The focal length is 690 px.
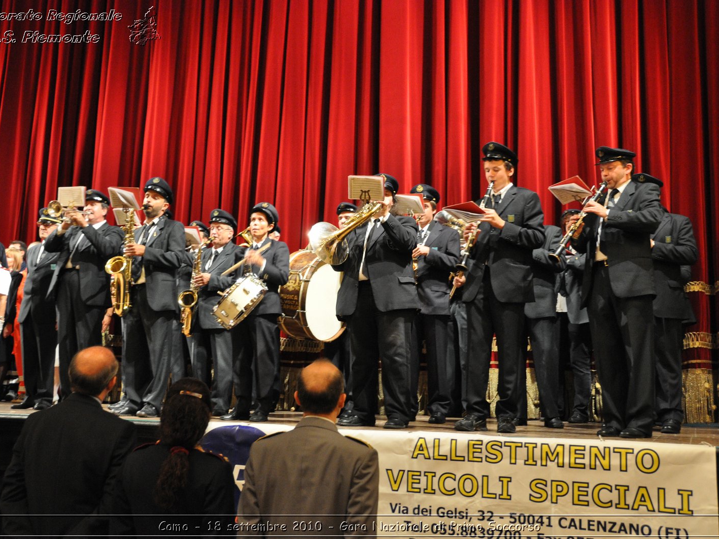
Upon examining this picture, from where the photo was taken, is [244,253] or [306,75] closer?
[244,253]

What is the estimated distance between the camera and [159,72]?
973 cm

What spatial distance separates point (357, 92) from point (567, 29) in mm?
2637

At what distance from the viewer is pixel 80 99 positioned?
10.3 metres

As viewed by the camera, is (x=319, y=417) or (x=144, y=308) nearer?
(x=319, y=417)

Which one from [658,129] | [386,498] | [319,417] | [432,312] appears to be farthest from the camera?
[658,129]

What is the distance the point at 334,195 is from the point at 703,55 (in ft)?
14.4

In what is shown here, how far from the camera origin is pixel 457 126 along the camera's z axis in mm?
8149

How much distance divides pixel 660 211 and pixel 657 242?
1.55 metres

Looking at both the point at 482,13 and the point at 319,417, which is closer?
the point at 319,417

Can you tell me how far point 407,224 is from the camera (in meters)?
5.26

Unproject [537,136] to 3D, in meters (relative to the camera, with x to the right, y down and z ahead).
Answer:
(2.01, -1.51, 7.83)

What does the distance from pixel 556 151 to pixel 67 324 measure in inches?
219

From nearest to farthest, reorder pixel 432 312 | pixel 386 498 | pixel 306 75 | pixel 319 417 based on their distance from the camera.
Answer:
pixel 319 417 < pixel 386 498 < pixel 432 312 < pixel 306 75

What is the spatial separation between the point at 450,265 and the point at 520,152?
2356 millimetres

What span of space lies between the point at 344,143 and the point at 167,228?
10.7 ft

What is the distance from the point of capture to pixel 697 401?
6.57 meters

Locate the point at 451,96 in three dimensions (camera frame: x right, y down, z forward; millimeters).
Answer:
(1099, -2072, 8250)

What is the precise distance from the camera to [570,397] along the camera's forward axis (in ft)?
22.6

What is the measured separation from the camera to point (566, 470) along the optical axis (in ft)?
12.7

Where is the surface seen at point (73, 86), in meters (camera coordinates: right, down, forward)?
(-4.29, -2.75, 10.28)

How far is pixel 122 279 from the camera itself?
5898 mm

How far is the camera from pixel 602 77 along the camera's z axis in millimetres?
7725
